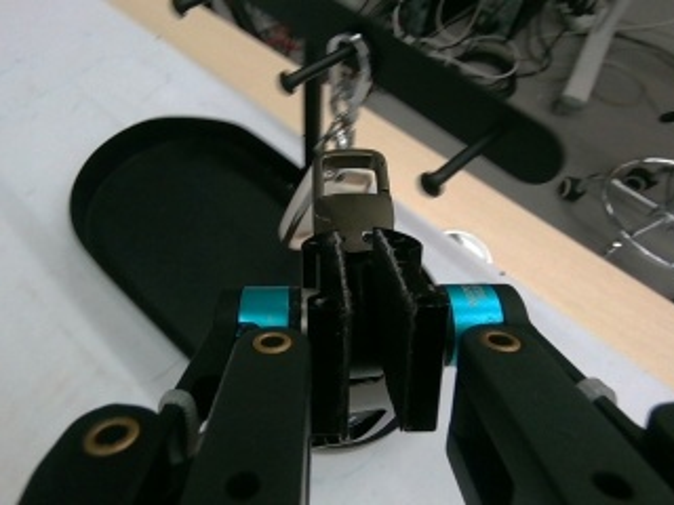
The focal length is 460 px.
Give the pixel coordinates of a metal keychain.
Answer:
(348, 200)

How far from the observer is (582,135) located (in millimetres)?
1338

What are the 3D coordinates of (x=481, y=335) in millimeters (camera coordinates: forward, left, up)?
(73, -22, -13)

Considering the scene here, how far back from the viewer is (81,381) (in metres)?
0.279

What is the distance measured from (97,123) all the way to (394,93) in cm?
31.0

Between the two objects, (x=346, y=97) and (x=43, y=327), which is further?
(x=43, y=327)

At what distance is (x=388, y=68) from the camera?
18.2 cm

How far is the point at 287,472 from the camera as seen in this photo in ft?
0.156

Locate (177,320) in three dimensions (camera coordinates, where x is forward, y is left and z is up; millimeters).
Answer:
(305, 108, -47)

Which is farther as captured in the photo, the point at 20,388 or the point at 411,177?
the point at 411,177

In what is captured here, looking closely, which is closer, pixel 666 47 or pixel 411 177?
pixel 411 177

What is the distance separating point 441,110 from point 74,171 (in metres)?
0.312

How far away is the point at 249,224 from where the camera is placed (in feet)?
1.145

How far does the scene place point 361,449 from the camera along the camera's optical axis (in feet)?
0.919

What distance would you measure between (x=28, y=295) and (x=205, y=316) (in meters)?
0.123

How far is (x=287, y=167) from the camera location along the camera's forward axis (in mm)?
356

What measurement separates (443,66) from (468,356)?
0.413ft

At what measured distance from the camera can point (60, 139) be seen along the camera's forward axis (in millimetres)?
374
